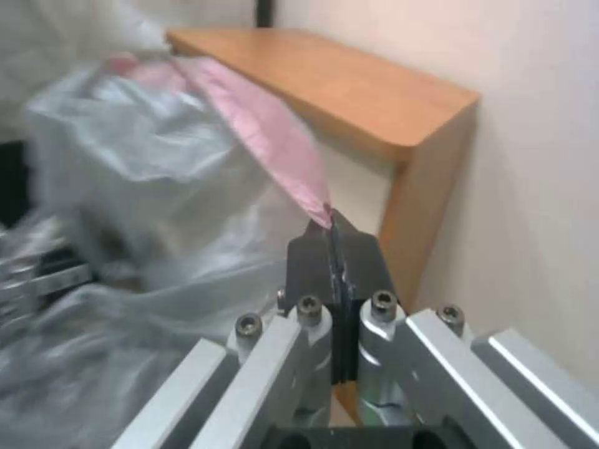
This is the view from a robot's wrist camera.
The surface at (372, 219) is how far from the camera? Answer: 0.32m
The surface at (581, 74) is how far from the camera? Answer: 0.42m
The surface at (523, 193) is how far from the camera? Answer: 0.51m
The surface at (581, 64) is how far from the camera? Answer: 0.42m
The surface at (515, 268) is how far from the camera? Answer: 0.54m
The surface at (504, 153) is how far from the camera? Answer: 0.51m
